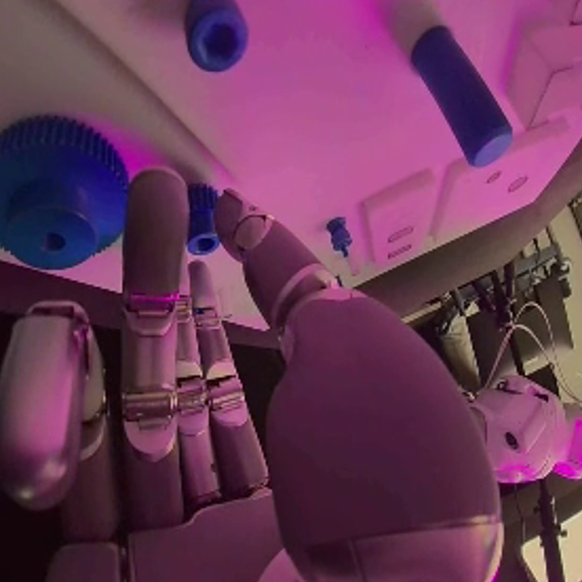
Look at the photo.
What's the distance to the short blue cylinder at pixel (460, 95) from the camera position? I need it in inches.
2.8in
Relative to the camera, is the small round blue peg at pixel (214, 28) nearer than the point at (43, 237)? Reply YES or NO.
YES
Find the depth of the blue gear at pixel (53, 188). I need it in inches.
2.8in
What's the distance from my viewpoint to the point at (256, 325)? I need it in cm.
33.1cm
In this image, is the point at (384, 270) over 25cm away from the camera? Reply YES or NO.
YES
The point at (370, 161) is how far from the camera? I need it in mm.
146mm
